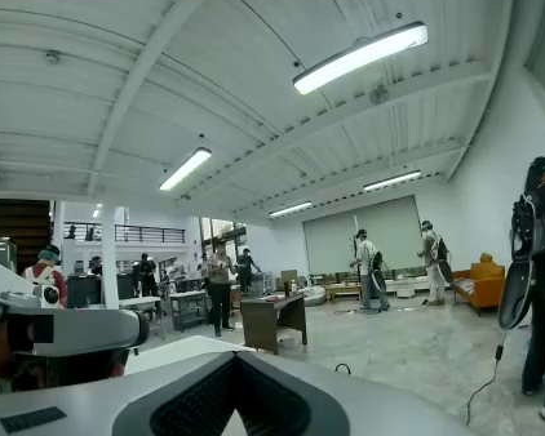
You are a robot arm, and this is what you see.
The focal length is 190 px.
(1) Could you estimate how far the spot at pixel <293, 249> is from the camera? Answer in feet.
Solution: 18.6 feet
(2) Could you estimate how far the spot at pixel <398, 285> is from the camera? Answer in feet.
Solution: 15.1 feet
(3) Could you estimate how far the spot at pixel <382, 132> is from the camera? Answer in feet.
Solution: 9.8 feet
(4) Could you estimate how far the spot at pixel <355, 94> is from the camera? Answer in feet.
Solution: 7.2 feet
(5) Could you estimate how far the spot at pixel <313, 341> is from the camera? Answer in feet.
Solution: 8.1 feet
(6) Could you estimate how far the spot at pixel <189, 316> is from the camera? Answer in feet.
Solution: 12.0 feet
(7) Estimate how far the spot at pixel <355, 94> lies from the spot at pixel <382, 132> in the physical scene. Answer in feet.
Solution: 3.6 feet
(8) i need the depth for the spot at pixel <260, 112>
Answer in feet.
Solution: 7.5 feet
